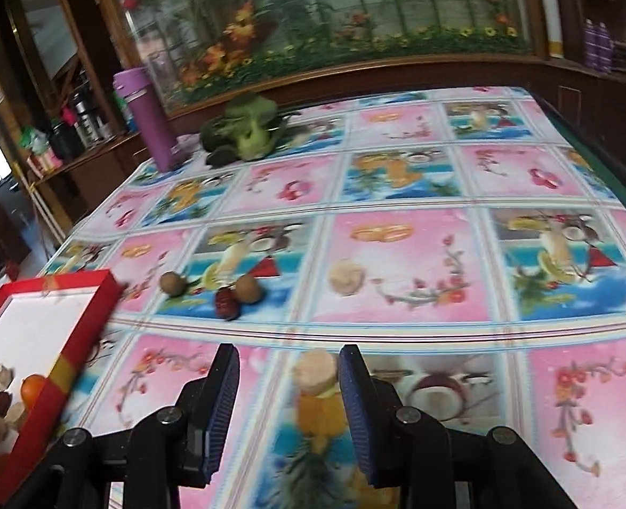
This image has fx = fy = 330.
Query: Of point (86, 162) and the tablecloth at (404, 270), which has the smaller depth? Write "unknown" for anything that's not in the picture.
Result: The tablecloth at (404, 270).
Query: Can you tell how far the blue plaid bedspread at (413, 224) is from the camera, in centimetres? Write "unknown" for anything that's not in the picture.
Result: unknown
